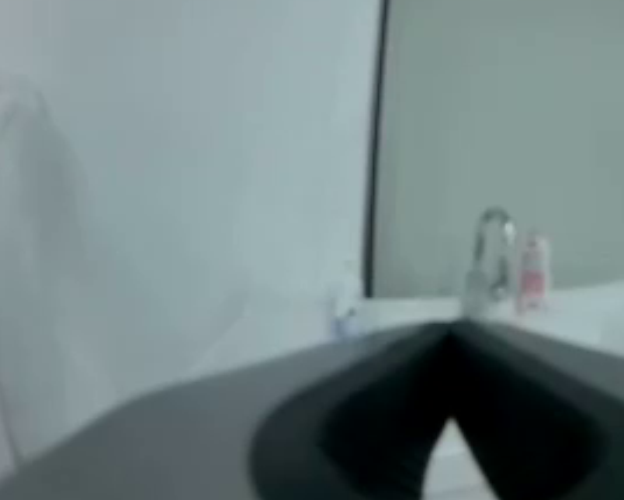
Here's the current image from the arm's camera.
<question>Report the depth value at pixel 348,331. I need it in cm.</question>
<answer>72.1 centimetres</answer>
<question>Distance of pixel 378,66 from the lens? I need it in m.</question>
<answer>0.922 metres</answer>
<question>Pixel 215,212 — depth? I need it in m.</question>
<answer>0.876 metres</answer>
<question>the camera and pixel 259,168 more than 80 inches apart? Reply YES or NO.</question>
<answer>NO</answer>
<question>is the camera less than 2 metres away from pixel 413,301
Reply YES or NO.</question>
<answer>YES</answer>
